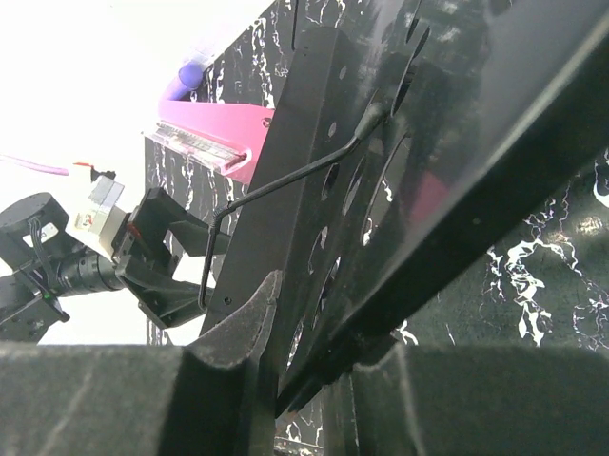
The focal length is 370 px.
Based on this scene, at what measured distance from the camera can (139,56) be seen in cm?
75.9

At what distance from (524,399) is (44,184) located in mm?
1059

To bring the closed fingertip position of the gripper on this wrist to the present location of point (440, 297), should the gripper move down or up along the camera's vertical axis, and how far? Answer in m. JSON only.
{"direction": "down", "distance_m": 0.049}

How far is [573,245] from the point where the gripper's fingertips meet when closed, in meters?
0.274

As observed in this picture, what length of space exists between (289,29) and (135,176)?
0.638m

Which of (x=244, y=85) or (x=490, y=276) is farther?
(x=244, y=85)

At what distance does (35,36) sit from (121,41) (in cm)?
14.8

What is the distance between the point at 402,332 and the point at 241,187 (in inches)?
15.05

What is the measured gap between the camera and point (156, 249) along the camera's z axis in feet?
1.343

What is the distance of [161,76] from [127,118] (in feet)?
0.712

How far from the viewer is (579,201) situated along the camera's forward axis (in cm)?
30.5

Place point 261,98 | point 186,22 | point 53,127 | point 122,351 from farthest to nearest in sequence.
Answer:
point 53,127, point 186,22, point 261,98, point 122,351

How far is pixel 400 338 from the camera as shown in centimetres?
41.5

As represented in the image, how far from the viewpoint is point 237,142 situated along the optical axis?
528 mm

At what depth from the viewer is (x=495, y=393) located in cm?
3.1

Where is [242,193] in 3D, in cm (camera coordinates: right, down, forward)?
(-11.0, -6.8, 65.8)

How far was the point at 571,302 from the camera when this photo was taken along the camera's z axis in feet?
0.999

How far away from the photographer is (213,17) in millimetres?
678

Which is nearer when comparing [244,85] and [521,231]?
[521,231]

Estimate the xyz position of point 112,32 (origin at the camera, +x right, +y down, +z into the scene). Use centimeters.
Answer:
(-36.0, -37.3, 69.1)

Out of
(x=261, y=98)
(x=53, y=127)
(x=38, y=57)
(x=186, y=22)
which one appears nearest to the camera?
(x=261, y=98)

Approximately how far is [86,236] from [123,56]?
57.3 cm

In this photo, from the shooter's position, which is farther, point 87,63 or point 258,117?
point 87,63

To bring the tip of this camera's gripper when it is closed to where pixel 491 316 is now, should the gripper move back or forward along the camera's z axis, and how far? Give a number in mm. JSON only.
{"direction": "forward", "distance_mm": 199}

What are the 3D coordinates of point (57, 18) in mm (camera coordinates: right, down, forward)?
(-436, -377, 651)

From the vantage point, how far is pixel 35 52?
72.5cm

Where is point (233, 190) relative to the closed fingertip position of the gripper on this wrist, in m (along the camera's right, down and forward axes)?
(-0.128, -0.095, 0.530)
